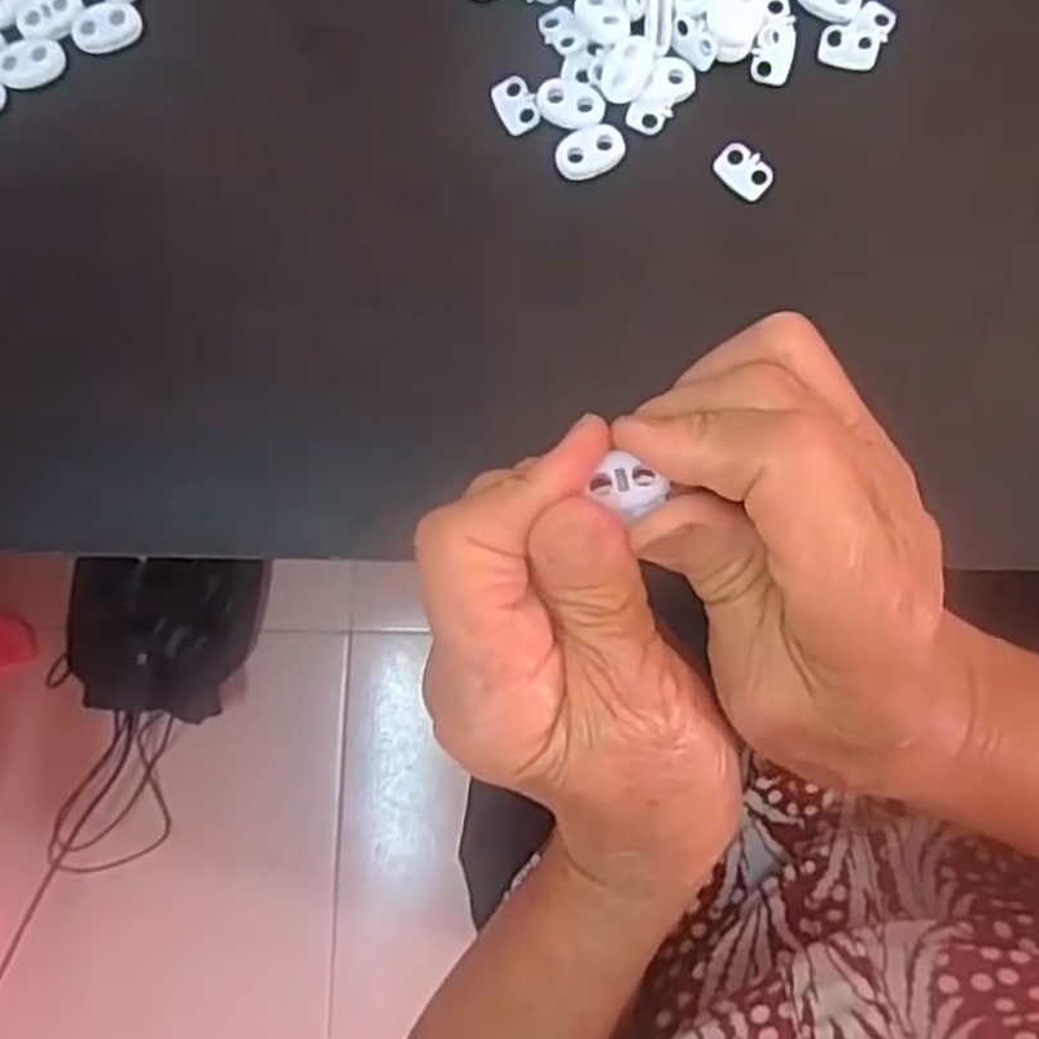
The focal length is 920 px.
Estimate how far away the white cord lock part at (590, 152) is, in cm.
29.7
